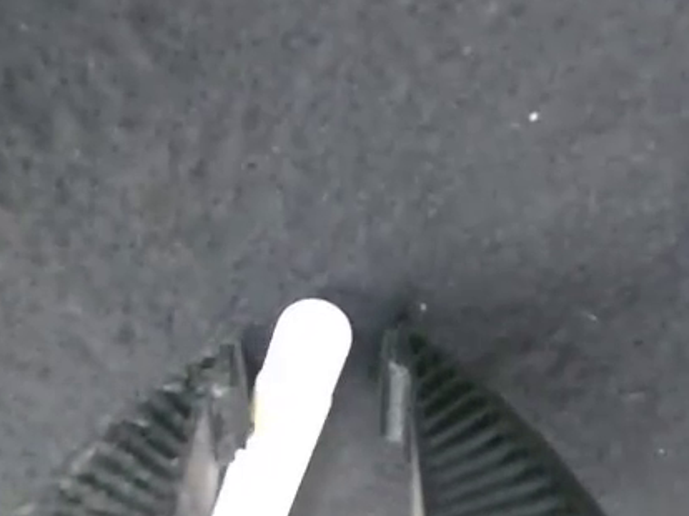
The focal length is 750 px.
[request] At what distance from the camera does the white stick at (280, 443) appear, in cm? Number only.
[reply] 12.4
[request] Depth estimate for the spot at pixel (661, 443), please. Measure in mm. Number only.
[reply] 130
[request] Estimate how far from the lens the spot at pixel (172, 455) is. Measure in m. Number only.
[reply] 0.098
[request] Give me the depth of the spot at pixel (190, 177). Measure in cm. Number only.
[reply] 10.9
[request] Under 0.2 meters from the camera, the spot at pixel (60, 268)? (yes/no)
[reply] Yes
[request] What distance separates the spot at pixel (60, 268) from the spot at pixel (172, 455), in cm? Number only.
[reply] 3.7
